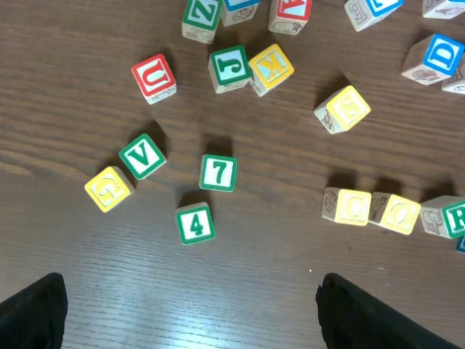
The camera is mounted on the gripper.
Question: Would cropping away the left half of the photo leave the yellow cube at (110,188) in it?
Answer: No

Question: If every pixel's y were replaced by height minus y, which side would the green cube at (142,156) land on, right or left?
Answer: Left

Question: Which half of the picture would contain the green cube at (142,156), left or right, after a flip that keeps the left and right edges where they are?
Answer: Left

